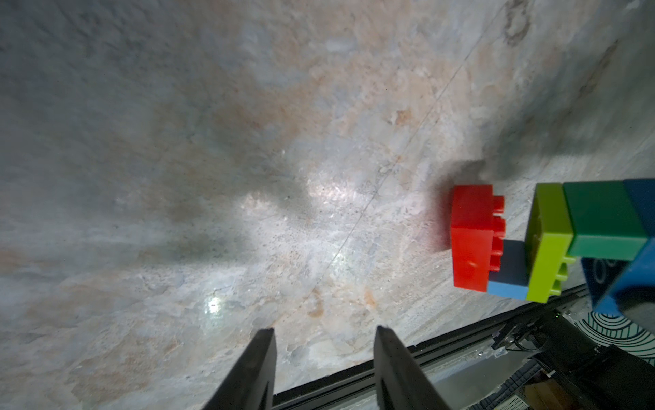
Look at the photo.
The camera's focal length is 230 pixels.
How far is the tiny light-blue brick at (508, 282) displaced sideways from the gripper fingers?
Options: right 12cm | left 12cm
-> right 12cm
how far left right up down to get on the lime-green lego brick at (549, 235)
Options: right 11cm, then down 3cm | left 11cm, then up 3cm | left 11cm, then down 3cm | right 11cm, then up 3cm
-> right 11cm, then up 3cm
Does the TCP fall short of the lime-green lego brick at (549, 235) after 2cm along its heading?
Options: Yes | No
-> Yes
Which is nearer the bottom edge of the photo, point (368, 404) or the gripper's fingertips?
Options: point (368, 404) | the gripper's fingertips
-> point (368, 404)
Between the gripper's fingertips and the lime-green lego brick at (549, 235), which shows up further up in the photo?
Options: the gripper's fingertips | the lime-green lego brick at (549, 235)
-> the lime-green lego brick at (549, 235)
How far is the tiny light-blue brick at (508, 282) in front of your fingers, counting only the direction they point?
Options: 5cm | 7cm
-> 5cm
